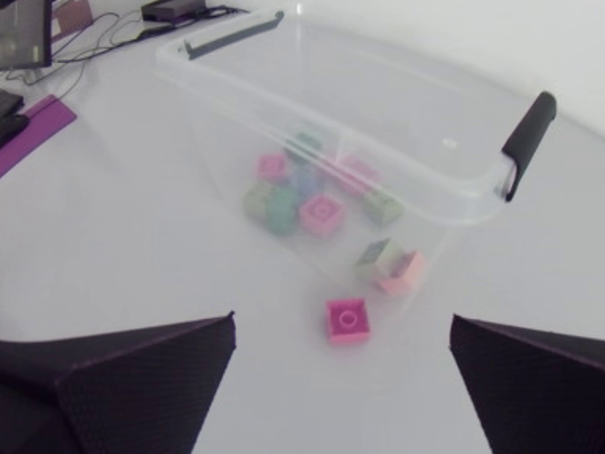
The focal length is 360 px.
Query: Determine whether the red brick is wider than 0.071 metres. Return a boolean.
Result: False
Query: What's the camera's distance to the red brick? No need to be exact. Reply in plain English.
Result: The camera is separated from the red brick by 0.28 metres.
